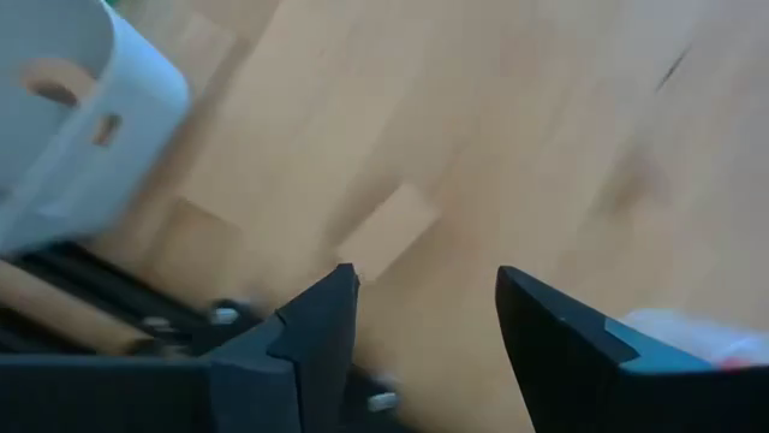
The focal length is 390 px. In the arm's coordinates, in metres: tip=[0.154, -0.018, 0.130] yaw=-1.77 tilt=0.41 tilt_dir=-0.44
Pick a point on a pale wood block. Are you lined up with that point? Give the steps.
Pale wood block: pixel (404, 215)
Spot straight below the gripper: (382, 262)
Gap right in the picture ≈ 0.014 m
Gap up in the picture ≈ 0.029 m
Picture right, in the arm's axes = (cos(yaw), sin(yaw)) = (cos(-1.77), sin(-1.77)) = (-0.198, -0.980)
Picture up, in the arm's axes = (-sin(yaw), cos(yaw)) = (0.980, -0.198)
Move = gap right × picture right + gap up × picture up = 0.014 × (-0.198, -0.980) + 0.029 × (0.980, -0.198) = (0.026, -0.019) m
Goal = tip + move = (0.154, -0.018) + (0.026, -0.019) = (0.180, -0.037) m
Distance to move = √(0.026² + (-0.019)²) = 0.032 m
Lined up (within 0.02 m)? 0.032 ≥ 0.02, so no
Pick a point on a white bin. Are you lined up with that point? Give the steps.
White bin: pixel (81, 148)
Spot straight below the gripper: (382, 262)
Gap right in the picture ≈ -0.142 m
Gap up in the picture ≈ 0.056 m
Picture right, in the arm's axes = (cos(yaw), sin(yaw)) = (cos(-1.77), sin(-1.77)) = (-0.198, -0.980)
Picture up, in the arm's axes = (-sin(yaw), cos(yaw)) = (0.980, -0.198)
Move = gap right × picture right + gap up × picture up = -0.142 × (-0.198, -0.980) + 0.056 × (0.980, -0.198) = (0.083, 0.128) m
Goal = tip + move = (0.154, -0.018) + (0.083, 0.128) = (0.237, 0.110) m
Distance to move = √(0.083² + 0.128²) = 0.153 m
Lined up (within 0.02 m)? 0.153 ≥ 0.02, so no
